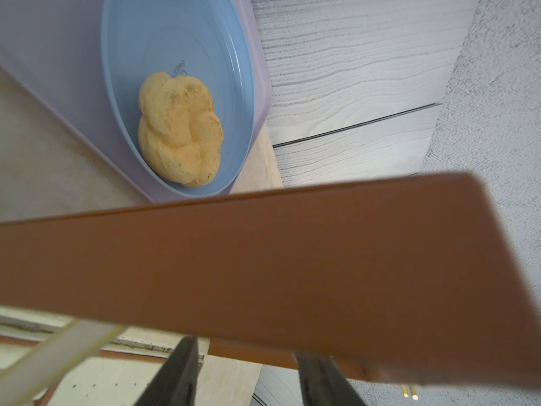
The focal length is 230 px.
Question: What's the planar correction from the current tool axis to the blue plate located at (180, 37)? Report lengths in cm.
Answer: left: 6 cm and up: 13 cm

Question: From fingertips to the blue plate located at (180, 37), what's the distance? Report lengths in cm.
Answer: 25 cm

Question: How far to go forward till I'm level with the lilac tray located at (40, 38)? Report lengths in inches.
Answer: 4 in

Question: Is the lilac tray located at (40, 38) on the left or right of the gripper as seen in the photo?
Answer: left

